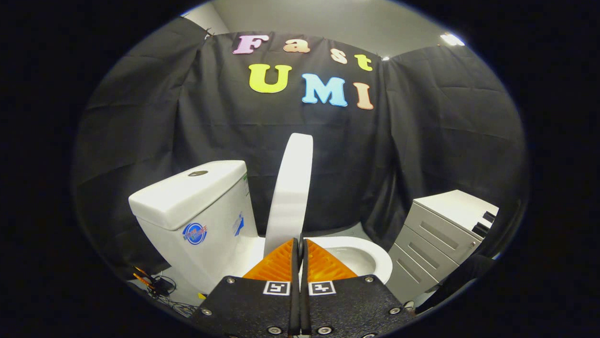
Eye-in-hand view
Which of the two, pixel x=382, y=72 or pixel x=241, y=93, is further from the camera? Return JSON.
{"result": "pixel x=382, y=72"}

What's the distance between pixel x=366, y=137 and pixel x=241, y=93? Report lengths in centimeters. Return JSON.
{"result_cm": 95.4}

the depth at pixel x=215, y=91? Report lengths in centimeters. Return JSON.
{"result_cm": 81.8}

Estimate depth: pixel x=366, y=137. Report lengths in centimeters. Return JSON.
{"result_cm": 107.8}

